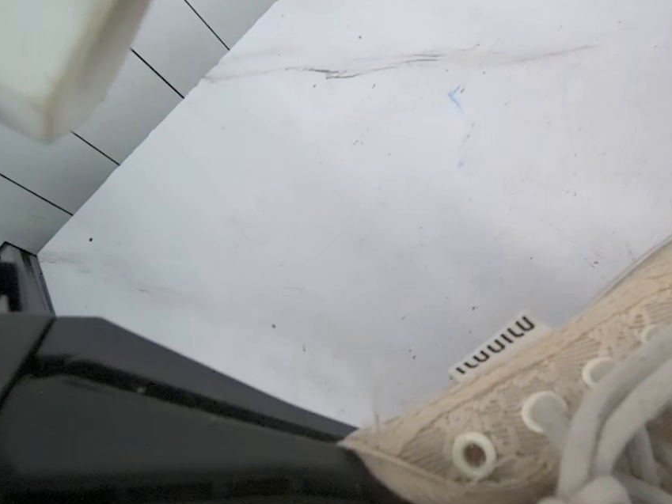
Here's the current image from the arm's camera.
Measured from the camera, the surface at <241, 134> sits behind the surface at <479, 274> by 19 cm.
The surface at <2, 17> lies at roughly 7 cm from the camera.
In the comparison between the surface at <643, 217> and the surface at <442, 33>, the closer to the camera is the surface at <643, 217>.
